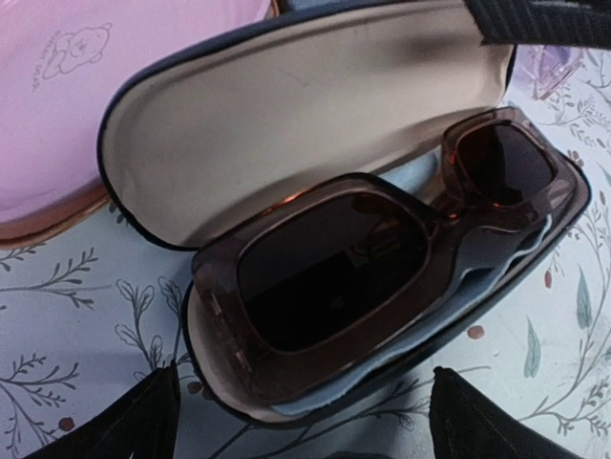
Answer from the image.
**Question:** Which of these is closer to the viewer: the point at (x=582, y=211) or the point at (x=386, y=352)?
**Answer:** point at (x=386, y=352)

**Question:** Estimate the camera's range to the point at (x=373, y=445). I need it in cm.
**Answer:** 9.5

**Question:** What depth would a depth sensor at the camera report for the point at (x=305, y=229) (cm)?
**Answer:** 8.5

